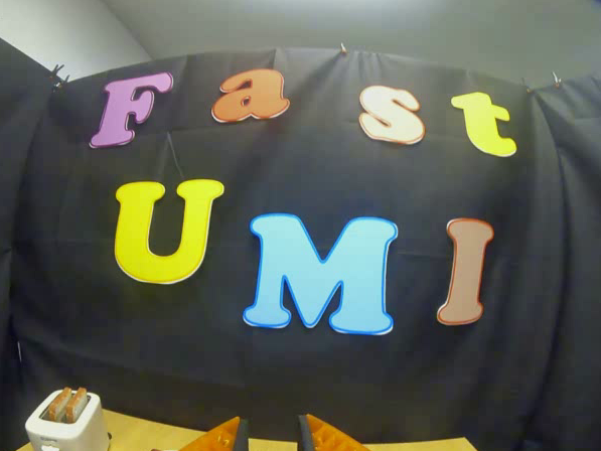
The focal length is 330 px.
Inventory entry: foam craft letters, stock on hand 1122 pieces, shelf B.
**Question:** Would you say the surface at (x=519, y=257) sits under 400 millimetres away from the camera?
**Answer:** No.

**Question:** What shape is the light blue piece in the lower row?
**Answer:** It is shaped like a capital letter M.

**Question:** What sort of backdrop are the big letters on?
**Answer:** A dark cloth hung up like a curtain

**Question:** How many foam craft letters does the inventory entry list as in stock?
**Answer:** The entry lists 1122 pieces in stock.

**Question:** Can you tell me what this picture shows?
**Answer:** Colourful letters spelling "Fast UMI" are fixed to a dark hanging cloth, with a white toaster holding bread on a wooden surface below and the orange tips of a gripper at the bottom edge.

